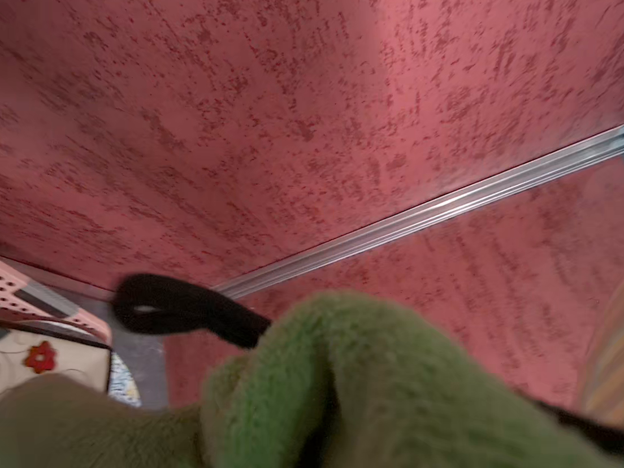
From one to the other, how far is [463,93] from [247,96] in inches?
10.77

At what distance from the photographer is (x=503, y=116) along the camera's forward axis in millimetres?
585

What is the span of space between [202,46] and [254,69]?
2.20 inches

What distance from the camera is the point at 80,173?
428 millimetres

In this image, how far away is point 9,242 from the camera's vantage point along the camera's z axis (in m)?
0.50

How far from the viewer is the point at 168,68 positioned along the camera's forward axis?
13.78 inches

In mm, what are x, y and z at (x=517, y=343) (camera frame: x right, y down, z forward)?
(343, 179, 685)

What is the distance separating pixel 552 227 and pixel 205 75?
651 mm

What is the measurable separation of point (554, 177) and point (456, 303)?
0.899 feet

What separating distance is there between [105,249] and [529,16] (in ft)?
2.03

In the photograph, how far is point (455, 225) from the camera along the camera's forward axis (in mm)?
779

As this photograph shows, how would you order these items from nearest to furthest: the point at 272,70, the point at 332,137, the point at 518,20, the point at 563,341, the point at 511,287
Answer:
the point at 272,70, the point at 518,20, the point at 332,137, the point at 563,341, the point at 511,287

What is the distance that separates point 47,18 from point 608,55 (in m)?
0.62

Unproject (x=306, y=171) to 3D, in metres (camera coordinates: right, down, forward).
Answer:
(-0.012, -0.082, 0.559)

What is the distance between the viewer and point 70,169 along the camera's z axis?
41.9cm

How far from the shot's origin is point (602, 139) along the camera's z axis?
0.73m

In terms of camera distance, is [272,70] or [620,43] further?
[620,43]

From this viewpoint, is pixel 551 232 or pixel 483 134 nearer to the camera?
pixel 483 134

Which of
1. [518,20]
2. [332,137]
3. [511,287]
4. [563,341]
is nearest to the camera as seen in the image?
[518,20]

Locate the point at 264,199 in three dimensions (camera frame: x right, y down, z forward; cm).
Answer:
(-7.7, -4.8, 59.0)

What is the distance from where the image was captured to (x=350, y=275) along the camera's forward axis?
80.0 cm

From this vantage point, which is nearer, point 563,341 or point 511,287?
point 563,341

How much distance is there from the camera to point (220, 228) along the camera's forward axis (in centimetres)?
63.0
